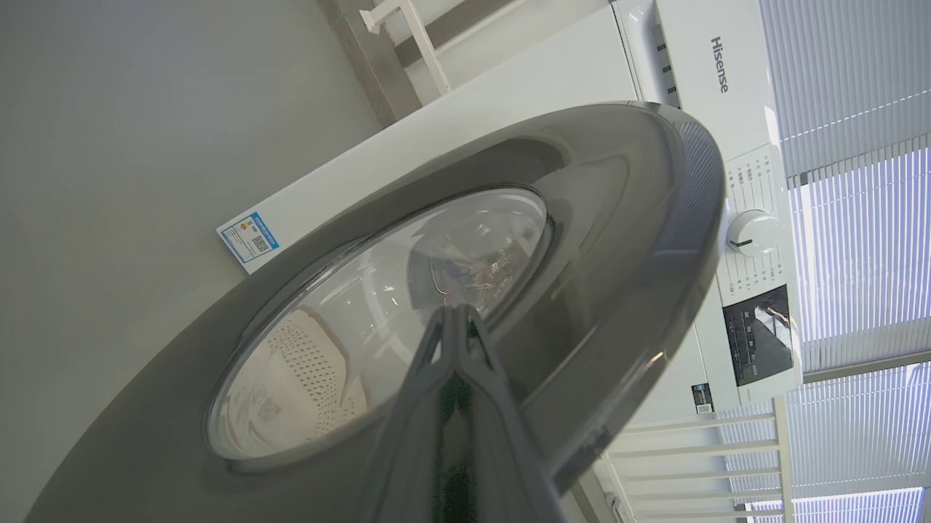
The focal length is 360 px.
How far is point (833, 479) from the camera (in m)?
1.58
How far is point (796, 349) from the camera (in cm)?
45.0
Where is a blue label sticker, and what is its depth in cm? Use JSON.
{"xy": [250, 240], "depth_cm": 60.2}
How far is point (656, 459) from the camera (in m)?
1.75
